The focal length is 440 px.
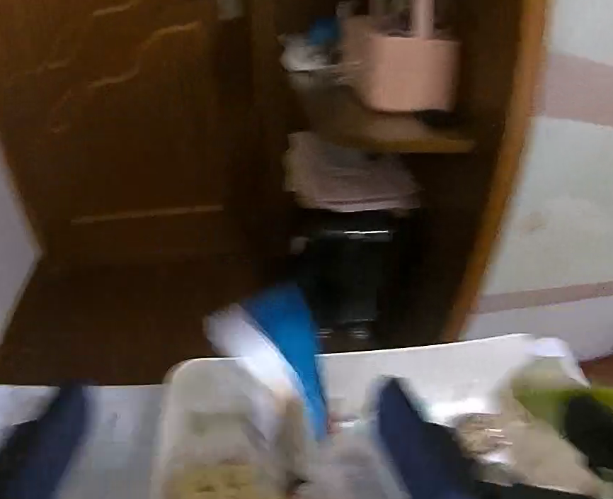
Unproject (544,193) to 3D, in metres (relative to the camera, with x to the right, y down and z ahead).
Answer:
(0.452, -0.106, 0.726)

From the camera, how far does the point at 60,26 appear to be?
3.096ft

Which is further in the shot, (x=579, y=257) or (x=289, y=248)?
(x=289, y=248)

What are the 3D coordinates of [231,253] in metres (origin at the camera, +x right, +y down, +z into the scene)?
(-0.260, 0.013, 1.508)

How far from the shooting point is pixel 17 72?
3.246 ft

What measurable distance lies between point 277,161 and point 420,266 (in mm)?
537

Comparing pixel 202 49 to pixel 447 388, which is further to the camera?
pixel 202 49

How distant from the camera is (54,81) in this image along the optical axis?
1.035m

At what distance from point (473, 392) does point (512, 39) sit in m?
0.502

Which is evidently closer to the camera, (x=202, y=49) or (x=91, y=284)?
(x=202, y=49)

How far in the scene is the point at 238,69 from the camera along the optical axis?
3.677 ft

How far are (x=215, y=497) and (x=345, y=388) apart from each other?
132mm

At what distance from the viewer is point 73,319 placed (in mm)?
1252

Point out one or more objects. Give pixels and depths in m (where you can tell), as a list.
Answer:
- white bin [443, 354]: 0.310 m
- green packet [556, 398]

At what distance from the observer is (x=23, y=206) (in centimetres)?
126.9

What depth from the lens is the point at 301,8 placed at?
1.017 metres

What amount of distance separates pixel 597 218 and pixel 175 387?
89.3cm

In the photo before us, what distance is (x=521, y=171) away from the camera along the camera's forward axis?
2.187 ft
